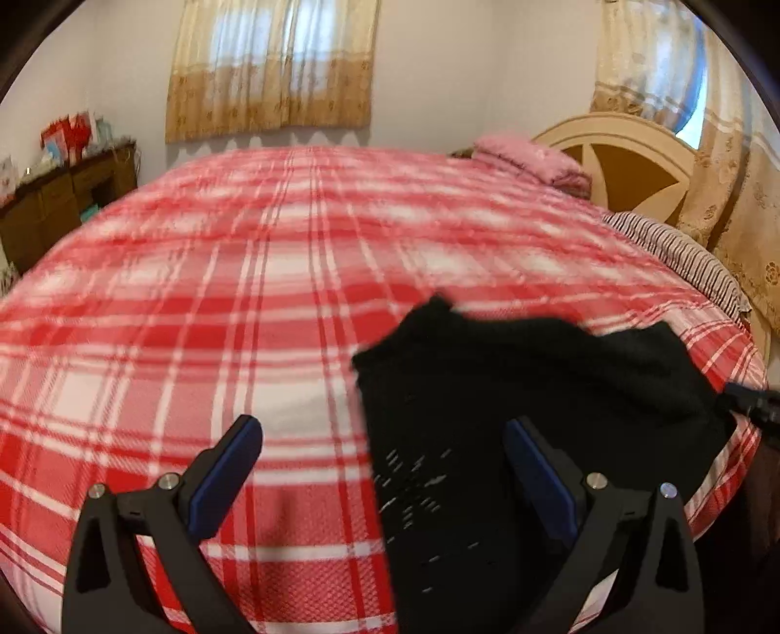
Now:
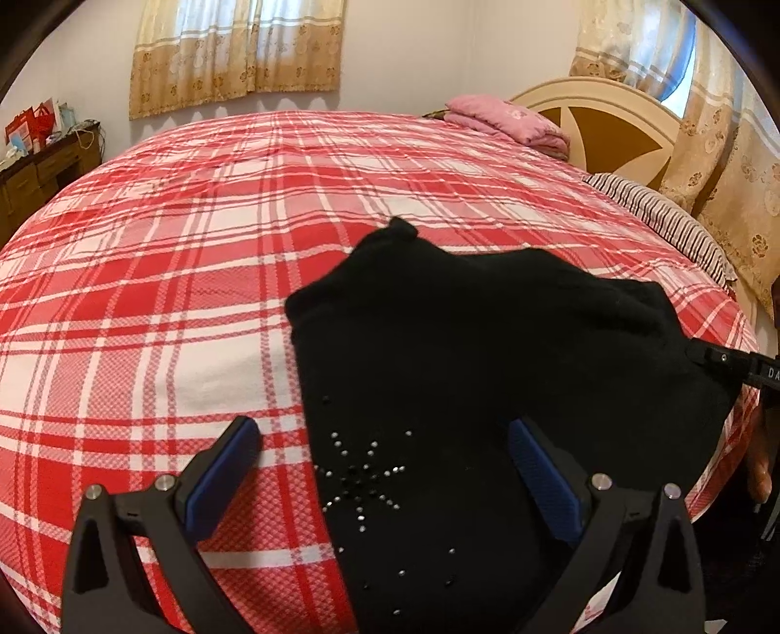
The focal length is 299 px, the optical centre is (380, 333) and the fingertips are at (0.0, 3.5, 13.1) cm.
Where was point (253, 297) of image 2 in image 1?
[314, 343]
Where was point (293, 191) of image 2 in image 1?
[340, 244]
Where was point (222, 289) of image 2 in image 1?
[286, 333]
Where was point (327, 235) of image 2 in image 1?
[375, 292]
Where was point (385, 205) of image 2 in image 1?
[423, 261]
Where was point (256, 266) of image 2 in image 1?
[314, 314]
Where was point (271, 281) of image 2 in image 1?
[329, 329]
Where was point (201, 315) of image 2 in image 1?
[269, 355]
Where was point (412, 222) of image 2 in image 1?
[448, 280]
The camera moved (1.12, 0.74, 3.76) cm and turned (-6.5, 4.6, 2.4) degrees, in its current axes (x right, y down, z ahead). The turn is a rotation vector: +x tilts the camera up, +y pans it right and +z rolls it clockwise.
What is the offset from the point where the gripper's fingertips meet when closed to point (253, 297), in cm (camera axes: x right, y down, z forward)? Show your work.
In image 1: (314, 343)
Lens distortion: too large to triangulate
Depth by eye ≈ 15.6 cm
Right of the camera ≈ -7.1 cm
Down from the camera ≈ -2.0 cm
From the fingertips = (right, down, depth) - fingertips = (-7.1, -2.0, 15.6) - (0.0, 3.5, 13.1) = (-7.1, -5.5, 2.5) cm
Would closing now pinch that exact spot? no
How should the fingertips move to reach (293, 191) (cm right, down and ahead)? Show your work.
In image 1: (340, 244)
Lens distortion: too large to triangulate
Depth by eye ≈ 26.2 cm
Right of the camera ≈ -8.6 cm
Down from the camera ≈ -13.9 cm
From the fingertips = (right, down, depth) - fingertips = (-8.6, -13.9, 26.2) - (0.0, 3.5, 13.1) = (-8.6, -17.4, 13.1) cm
Would closing now pinch that exact spot? no
